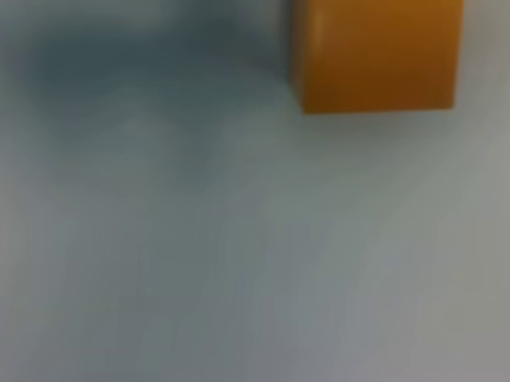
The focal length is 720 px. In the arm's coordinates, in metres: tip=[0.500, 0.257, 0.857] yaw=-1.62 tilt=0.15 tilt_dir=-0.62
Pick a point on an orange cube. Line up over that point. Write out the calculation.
Orange cube: at (379, 16)
Spot straight below the gripper: (218, 114)
Gap right in the image ~ 0.044 m
Gap up in the image ~ 0.037 m
Image right, in the arm's axes = (cos(yaw), sin(yaw)) = (cos(-1.62), sin(-1.62)) = (-0.049, -0.999)
Image up, in the arm's axes = (-sin(yaw), cos(yaw)) = (0.999, -0.049)
Move = gap right * image right + gap up * image up = 0.044 * (-0.049, -0.999) + 0.037 * (0.999, -0.049) = (0.035, -0.046) m
New position = tip + move = (0.500, 0.257) + (0.035, -0.046) = (0.535, 0.211) m
Length of the move = sqrt(0.035**2 + (-0.046)**2) = 0.058 m
Lined up before moving (within 0.02 m)? 0.058 >= 0.02, so no
